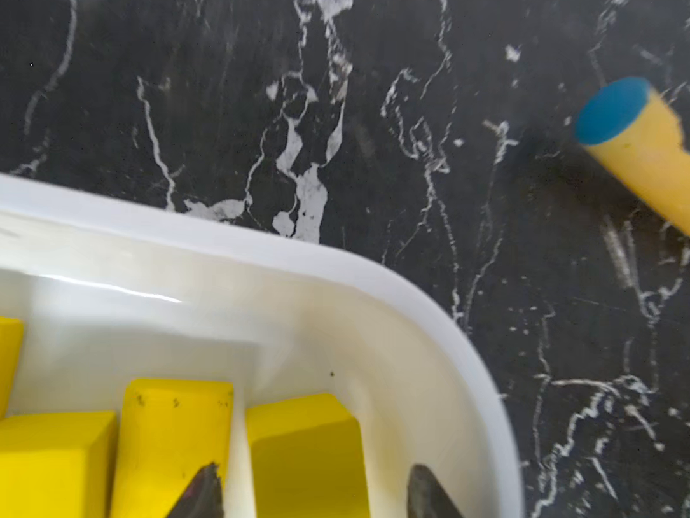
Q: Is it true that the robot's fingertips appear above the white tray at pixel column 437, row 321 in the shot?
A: no
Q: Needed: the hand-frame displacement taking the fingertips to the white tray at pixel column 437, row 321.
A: right 2.4 centimeters, up 3.6 centimeters, forward 1.0 centimeters
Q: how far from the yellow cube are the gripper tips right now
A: 1.5 centimeters
